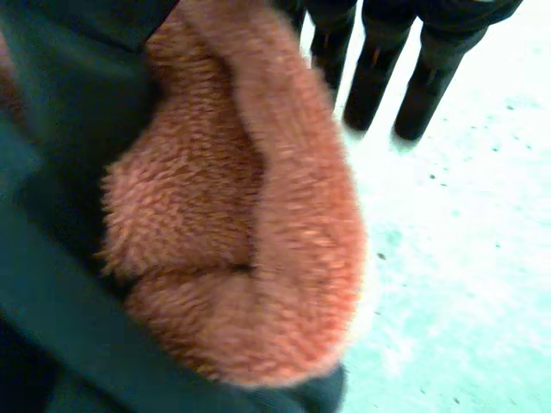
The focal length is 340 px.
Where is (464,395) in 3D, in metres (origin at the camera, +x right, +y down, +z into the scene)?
(0.271, 0.271, 0.474)

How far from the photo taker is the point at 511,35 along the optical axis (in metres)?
0.54

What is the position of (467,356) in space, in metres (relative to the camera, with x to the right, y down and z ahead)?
(0.278, 0.219, 0.480)

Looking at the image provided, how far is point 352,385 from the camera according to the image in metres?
0.47

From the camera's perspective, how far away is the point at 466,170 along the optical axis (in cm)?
51.1

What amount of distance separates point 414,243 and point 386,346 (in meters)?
0.15

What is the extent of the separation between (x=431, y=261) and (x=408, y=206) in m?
0.09

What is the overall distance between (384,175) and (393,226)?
0.255ft

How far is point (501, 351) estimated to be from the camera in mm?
482

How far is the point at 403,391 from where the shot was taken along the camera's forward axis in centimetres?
47.4

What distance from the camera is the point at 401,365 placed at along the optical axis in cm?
47.7

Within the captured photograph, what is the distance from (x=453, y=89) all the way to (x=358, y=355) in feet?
1.40

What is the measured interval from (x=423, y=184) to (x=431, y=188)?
0.01m

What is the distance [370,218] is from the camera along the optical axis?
499 millimetres

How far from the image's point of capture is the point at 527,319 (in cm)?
48.8

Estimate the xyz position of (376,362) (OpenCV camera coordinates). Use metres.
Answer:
(0.147, 0.225, 0.477)

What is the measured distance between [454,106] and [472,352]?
0.37 metres

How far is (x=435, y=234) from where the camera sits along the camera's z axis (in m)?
0.50
